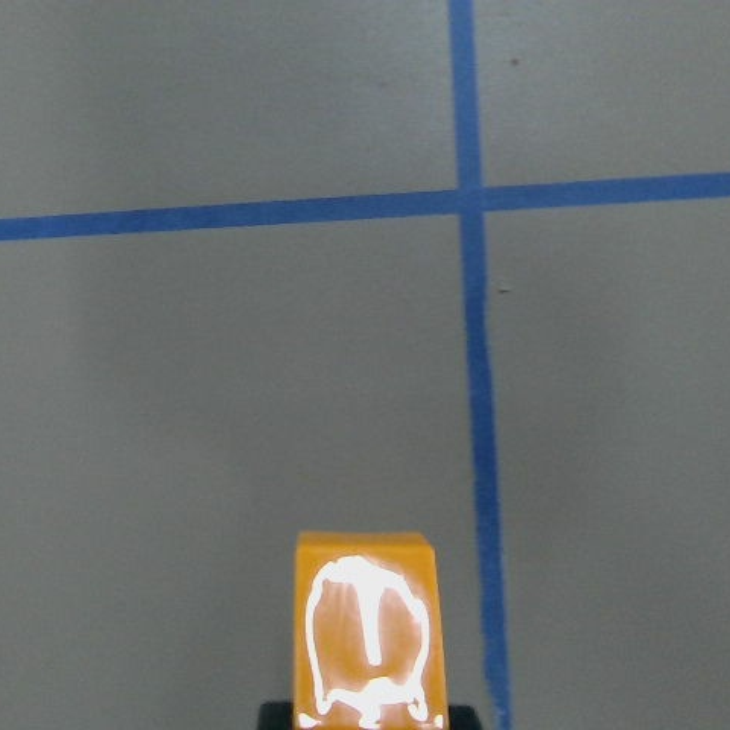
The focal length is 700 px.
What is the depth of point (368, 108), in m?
0.298
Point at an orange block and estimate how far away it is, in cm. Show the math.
Position in the image: (367, 607)
Endpoints: (295, 631), (440, 631)
Size in pixels = 440 - 295 = 145 px
Actual size: about 3.1 cm
Distance from the camera = focal length * actual size / size in pixels = 700 * 3.1 / 145 = 15.0 cm
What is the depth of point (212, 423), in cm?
30.0
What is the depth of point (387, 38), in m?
0.299
